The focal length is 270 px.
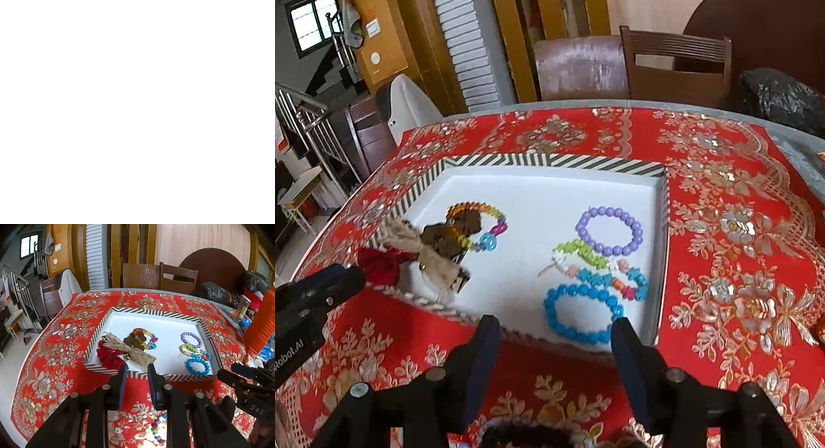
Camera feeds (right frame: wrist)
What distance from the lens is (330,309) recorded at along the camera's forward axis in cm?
11.5

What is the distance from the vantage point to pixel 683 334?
0.184 metres

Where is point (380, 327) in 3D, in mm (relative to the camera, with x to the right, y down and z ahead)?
(-186, 107, 234)

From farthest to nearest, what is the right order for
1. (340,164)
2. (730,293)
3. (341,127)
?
(340,164), (341,127), (730,293)

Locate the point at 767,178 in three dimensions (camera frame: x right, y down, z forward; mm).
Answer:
(325, -79, 302)

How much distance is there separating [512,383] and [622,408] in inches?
3.40

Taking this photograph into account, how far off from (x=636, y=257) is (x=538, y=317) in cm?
10.8

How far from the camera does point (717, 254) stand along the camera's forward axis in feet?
0.759

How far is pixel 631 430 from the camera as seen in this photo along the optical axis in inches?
5.50

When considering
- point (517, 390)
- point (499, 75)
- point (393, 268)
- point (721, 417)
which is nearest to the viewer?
point (721, 417)

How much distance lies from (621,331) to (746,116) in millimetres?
642

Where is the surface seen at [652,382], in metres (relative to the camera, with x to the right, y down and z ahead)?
(0.032, 0.048, 0.068)

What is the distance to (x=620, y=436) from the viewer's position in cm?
13.7

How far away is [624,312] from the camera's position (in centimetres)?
20.5

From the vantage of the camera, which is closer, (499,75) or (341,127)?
(499,75)

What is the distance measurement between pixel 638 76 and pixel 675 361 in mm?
877

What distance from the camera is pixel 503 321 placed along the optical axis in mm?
220

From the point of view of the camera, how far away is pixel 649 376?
7.1 centimetres

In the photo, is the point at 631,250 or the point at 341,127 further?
the point at 341,127

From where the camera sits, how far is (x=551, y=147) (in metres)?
0.430

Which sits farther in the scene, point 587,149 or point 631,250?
point 587,149

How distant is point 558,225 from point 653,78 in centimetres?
76.2

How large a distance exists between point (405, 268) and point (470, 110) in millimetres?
1126
